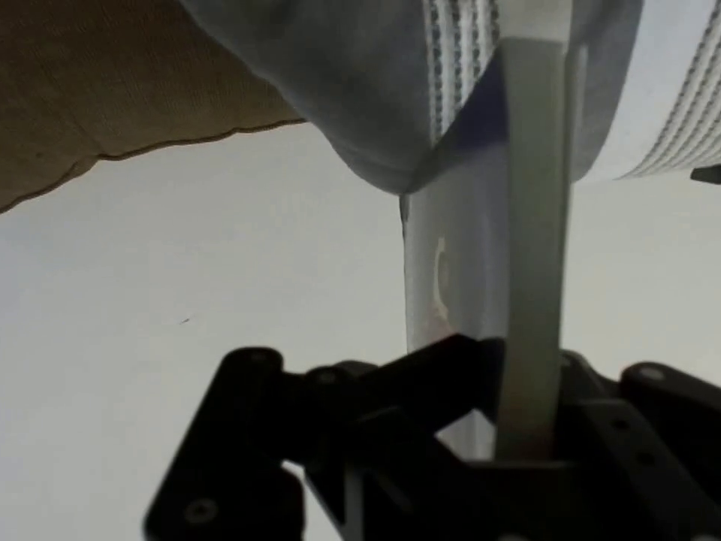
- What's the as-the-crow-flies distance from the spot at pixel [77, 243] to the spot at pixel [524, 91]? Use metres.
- I get 0.814m.
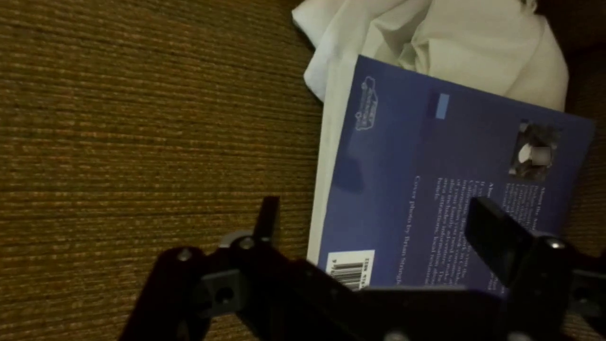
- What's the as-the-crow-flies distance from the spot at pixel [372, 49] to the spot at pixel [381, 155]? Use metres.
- I get 0.071m.
